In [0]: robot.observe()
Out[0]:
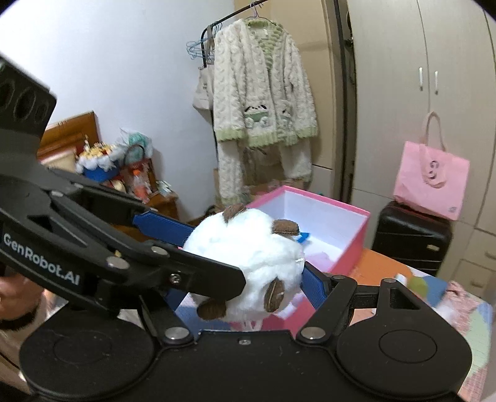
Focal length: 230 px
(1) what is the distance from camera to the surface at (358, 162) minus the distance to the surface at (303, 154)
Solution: -26.2cm
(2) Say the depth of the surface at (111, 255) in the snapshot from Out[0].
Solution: 6.4cm
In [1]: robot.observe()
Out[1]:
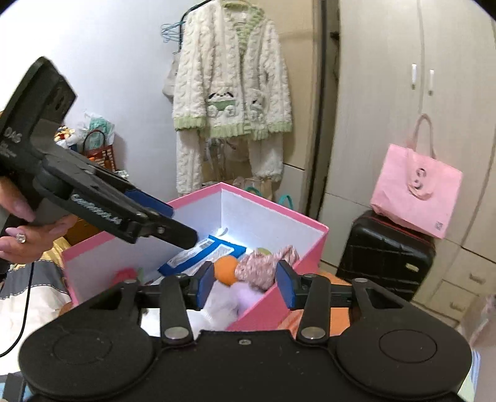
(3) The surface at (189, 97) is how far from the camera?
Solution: 77.3cm
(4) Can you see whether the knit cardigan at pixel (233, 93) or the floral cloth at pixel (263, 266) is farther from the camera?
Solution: The knit cardigan
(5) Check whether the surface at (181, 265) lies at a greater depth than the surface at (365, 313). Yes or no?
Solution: Yes
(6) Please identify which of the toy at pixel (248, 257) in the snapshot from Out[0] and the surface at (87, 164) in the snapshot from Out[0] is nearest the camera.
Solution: The toy at pixel (248, 257) in the snapshot from Out[0]
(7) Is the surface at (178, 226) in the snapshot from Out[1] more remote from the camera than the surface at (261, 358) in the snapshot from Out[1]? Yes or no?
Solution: Yes
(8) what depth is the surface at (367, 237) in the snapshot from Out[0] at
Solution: 113.6cm
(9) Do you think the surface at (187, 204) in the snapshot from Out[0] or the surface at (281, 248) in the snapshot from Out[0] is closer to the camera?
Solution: The surface at (281, 248) in the snapshot from Out[0]
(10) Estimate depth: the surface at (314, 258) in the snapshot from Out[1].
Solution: 28.6cm
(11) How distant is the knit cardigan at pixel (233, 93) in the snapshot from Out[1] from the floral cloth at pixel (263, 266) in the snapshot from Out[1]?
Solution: 80.5cm
